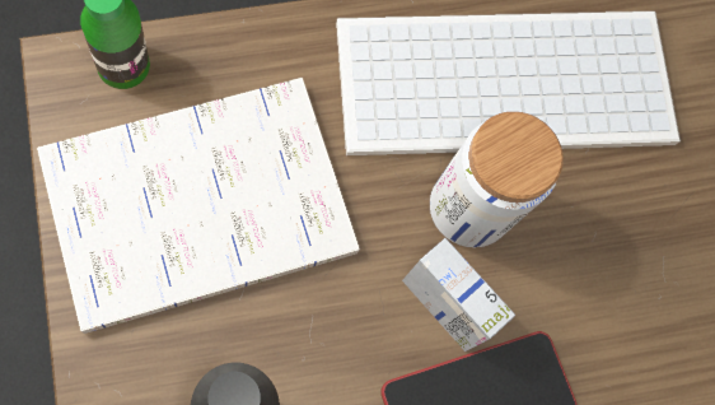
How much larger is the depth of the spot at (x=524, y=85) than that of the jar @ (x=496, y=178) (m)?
approx. 0.171 m

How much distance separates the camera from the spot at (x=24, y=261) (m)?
approx. 1.659 m

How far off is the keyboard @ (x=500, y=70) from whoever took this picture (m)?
approx. 0.841 m

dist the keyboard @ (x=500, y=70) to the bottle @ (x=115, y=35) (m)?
approx. 0.346 m

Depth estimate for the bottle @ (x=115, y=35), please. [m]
approx. 0.718 m

